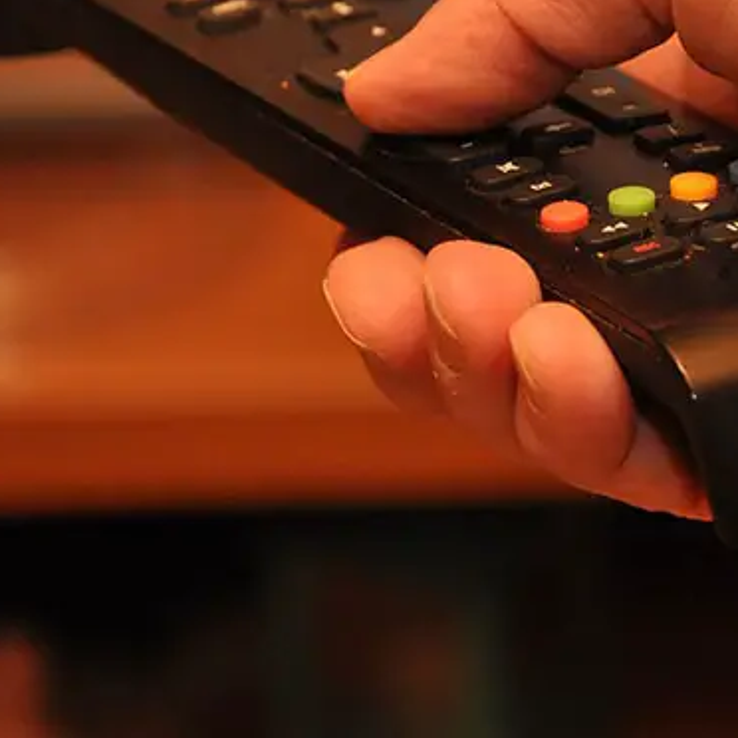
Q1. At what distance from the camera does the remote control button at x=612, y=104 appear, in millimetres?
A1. Roughly 496 millimetres from the viewpoint.

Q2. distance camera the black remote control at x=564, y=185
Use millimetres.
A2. The black remote control at x=564, y=185 sits about 468 millimetres away.

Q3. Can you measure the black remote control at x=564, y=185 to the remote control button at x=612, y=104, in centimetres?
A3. Close to 3.1 centimetres.

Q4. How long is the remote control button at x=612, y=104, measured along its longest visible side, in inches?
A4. Probably 0.6 inches.

